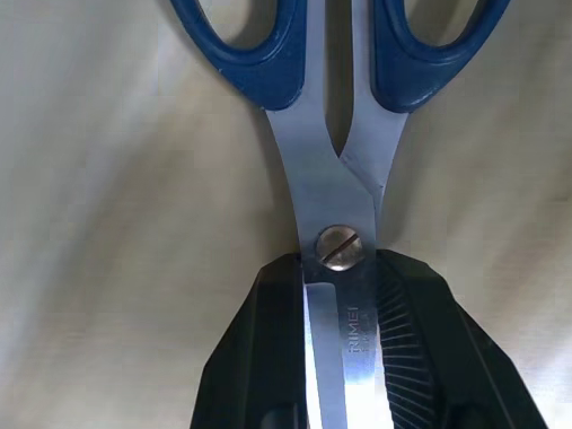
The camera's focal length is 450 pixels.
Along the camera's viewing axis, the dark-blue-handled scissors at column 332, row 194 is 89 millimeters out.
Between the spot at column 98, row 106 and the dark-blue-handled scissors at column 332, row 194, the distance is 55 millimeters.
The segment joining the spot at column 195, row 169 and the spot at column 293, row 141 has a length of 27 millimeters.
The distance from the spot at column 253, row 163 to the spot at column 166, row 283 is 36 millimeters.
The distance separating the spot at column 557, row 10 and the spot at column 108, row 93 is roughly 97 millimeters.
